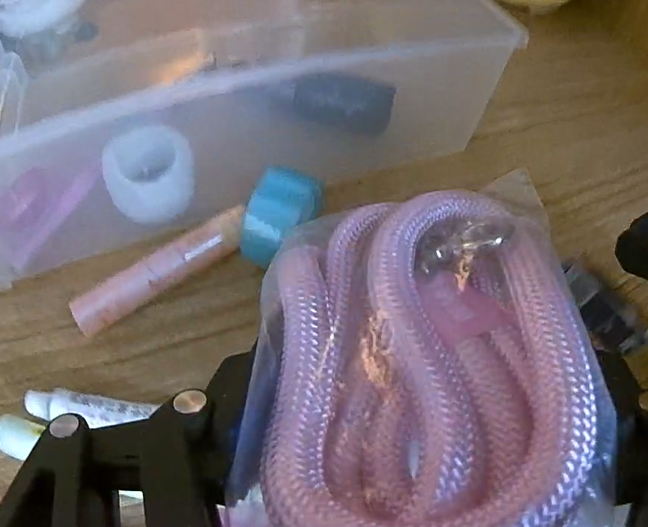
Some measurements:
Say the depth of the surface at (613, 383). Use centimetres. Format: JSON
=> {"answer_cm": 7.9}
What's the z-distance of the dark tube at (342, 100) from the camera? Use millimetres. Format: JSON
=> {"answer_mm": 158}
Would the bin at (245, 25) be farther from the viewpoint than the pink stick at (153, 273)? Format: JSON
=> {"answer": true}
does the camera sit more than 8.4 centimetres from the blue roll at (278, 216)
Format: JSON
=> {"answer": true}
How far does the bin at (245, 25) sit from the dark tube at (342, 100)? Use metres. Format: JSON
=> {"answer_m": 0.153}
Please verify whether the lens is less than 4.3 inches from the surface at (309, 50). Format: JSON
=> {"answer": false}
